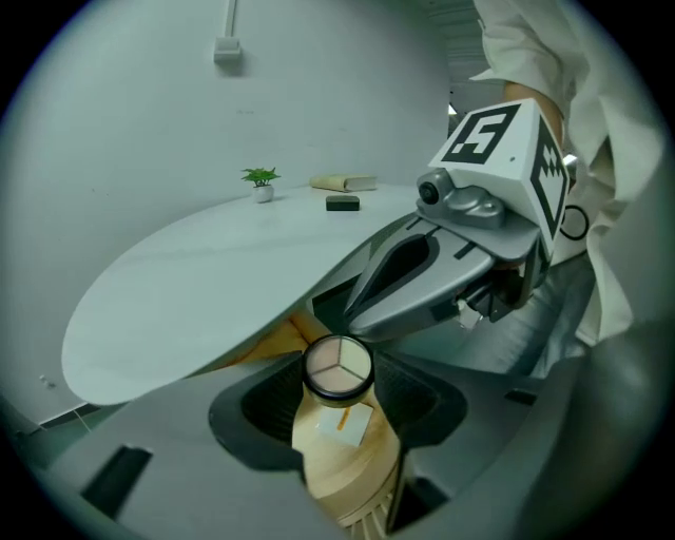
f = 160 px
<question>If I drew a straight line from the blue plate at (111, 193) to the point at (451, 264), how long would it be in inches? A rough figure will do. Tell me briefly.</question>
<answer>I can't see the blue plate here.</answer>
